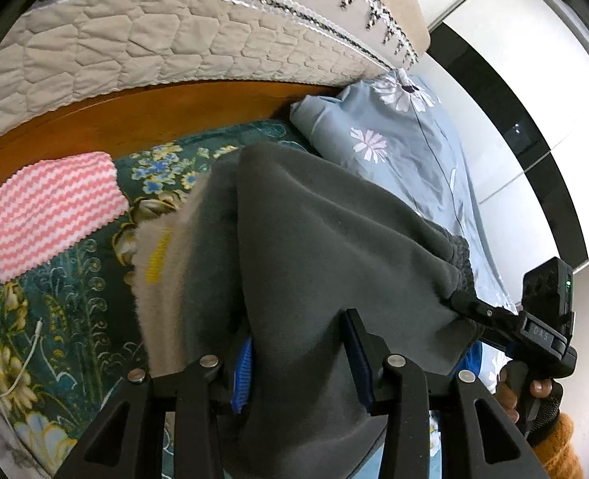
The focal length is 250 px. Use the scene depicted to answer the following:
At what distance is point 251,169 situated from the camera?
0.147m

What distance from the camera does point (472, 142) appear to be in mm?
1185

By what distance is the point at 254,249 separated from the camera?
0.123 metres

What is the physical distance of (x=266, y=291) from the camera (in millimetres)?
112

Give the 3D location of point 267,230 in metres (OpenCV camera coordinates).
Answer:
(-0.014, -0.004, 0.126)

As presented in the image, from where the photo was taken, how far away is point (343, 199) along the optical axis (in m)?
0.173

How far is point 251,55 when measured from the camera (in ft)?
1.087

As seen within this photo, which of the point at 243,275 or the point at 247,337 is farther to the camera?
the point at 243,275

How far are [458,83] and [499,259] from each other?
131.3 centimetres

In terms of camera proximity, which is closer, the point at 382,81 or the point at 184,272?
the point at 184,272

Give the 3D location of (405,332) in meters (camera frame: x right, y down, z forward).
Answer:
(0.075, 0.063, 0.145)

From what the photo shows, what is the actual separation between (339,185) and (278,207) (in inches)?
2.37

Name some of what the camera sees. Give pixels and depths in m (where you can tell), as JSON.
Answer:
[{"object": "dark grey fleece garment", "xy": [319, 249], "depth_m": 0.129}, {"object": "green floral bedspread", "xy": [73, 297]}]

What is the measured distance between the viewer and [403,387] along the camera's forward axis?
6.0 centimetres

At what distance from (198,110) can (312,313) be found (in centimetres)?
43.8

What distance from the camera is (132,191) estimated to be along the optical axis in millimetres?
314

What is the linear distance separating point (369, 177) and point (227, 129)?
34.9 centimetres

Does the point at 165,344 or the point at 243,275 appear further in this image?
the point at 165,344
